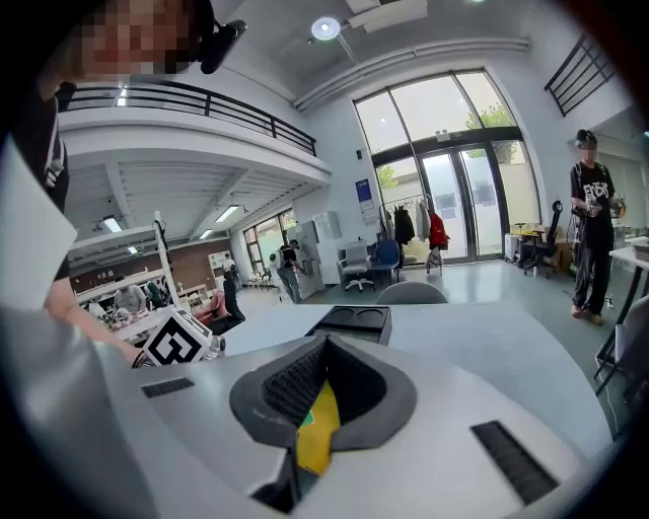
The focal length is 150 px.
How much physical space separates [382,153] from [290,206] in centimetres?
287.3

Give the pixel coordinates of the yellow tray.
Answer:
(319, 436)

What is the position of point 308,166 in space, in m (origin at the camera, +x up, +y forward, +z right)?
(1.870, 2.810, -0.398)

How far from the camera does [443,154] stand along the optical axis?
7.662 feet

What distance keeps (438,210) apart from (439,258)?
1063mm

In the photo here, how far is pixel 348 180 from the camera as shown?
3253mm

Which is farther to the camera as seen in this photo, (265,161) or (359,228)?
(359,228)

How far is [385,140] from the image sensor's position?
110.83 inches

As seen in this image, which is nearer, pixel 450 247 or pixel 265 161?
pixel 265 161

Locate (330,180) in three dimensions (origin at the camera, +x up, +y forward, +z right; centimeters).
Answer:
(188.1, 344.6, 3.9)

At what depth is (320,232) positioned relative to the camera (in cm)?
352.4

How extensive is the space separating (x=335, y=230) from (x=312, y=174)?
131.4 centimetres

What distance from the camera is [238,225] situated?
4932 mm

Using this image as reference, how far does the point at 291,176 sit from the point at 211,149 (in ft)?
5.009

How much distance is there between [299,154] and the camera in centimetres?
249.2

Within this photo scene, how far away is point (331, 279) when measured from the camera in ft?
11.434

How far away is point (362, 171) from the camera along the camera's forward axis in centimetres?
305.5
